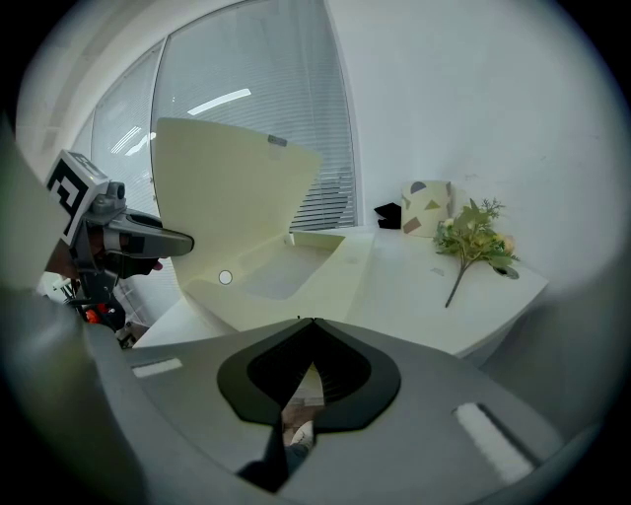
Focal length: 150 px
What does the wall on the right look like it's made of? smooth painted plaster
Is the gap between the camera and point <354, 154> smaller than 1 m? Yes.
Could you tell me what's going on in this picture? A fisheye view over a gripper shows a white table with an open pale yellow box, a patterned container and a sprig of flowers, with another gripper device at the left.
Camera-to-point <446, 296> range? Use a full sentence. The camera is separated from point <446, 296> by 0.186 m.
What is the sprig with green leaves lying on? the white table
